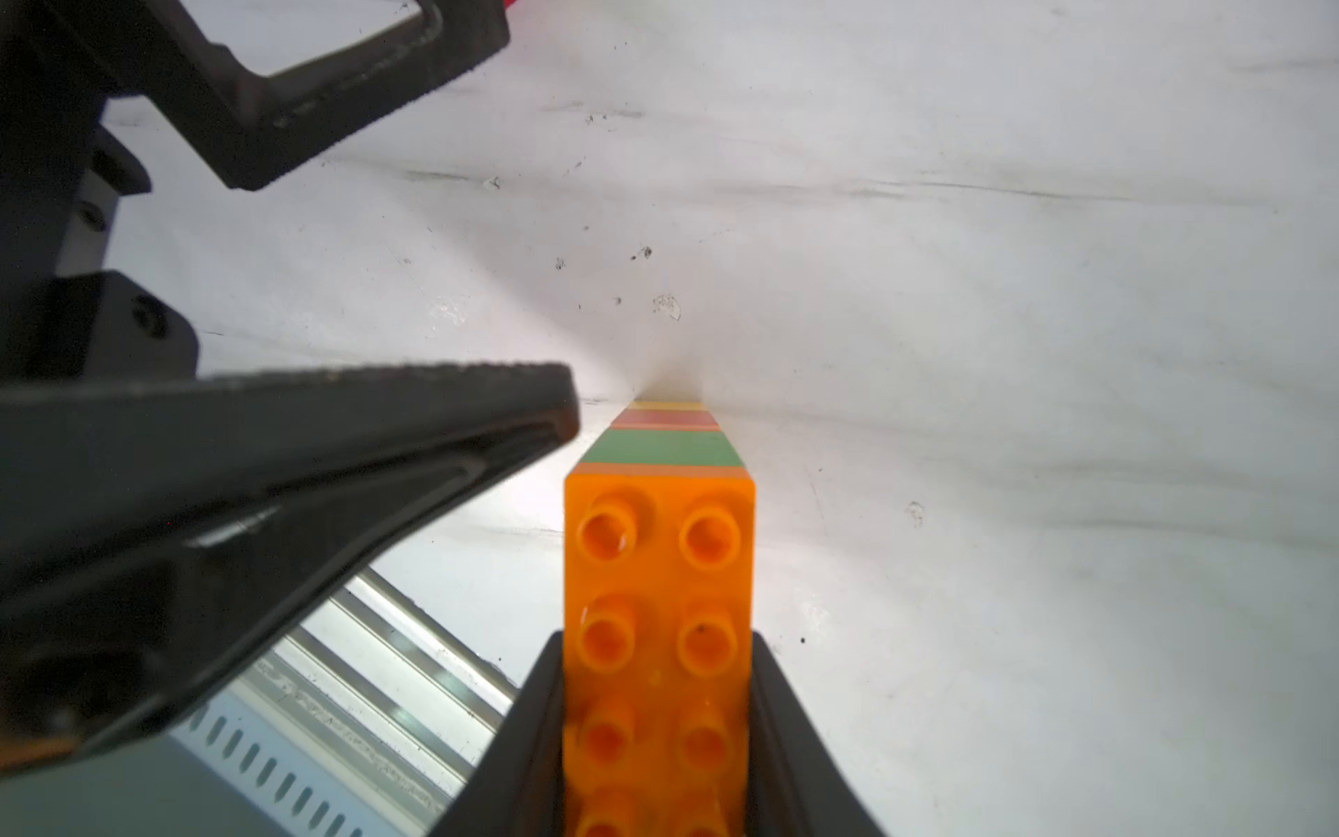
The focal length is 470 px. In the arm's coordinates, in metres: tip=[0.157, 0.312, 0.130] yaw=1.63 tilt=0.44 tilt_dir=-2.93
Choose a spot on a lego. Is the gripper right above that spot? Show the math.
Lego: pixel (657, 553)
Spot straight below the gripper: (657, 668)
Gap right in the picture ~ 0.002 m
Gap up in the picture ~ 0.028 m
Picture right, in the arm's axes = (cos(yaw), sin(yaw)) = (cos(1.63), sin(1.63)) = (-0.059, 0.998)
Picture up, in the arm's axes = (-sin(yaw), cos(yaw)) = (-0.998, -0.059)
Move = gap right * picture right + gap up * picture up = 0.002 * (-0.059, 0.998) + 0.028 * (-0.998, -0.059) = (-0.028, 0.000) m
New position = tip + move = (0.157, 0.312) + (-0.028, 0.000) = (0.129, 0.312) m
Distance to move = sqrt((-0.028)**2 + 0.000**2) = 0.028 m
Lined up (within 0.02 m)? 0.028 >= 0.02, so no
